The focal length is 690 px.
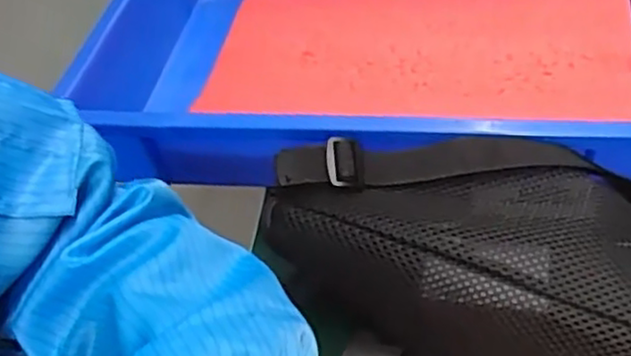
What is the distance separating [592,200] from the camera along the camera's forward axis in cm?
38.2

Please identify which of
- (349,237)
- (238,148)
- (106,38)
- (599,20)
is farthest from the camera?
(106,38)

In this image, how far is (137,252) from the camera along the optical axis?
35.2 centimetres

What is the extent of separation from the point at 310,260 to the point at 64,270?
12.8 centimetres

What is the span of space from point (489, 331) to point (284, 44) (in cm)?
34.7

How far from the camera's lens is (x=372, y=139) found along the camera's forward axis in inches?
17.44

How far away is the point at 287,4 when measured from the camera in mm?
661

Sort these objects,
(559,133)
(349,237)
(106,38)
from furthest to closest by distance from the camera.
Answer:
(106,38) → (559,133) → (349,237)

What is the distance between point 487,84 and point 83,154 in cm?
32.0

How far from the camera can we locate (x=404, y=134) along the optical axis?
17.18 inches

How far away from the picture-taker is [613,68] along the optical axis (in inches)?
21.02

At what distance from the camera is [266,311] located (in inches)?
12.04

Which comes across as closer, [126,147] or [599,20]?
[126,147]

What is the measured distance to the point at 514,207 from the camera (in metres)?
0.388

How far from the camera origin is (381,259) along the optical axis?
36.9 cm

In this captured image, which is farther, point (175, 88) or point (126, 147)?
point (175, 88)

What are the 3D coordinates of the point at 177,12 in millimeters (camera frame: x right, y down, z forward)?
(-136, -164, 713)

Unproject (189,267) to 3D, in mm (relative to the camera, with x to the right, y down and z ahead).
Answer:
(-61, 44, 341)

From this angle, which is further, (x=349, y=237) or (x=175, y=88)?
(x=175, y=88)

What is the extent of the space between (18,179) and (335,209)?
0.528 ft

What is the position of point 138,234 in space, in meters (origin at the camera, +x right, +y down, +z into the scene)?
(-0.089, 0.029, 0.354)

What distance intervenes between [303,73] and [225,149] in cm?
13.6
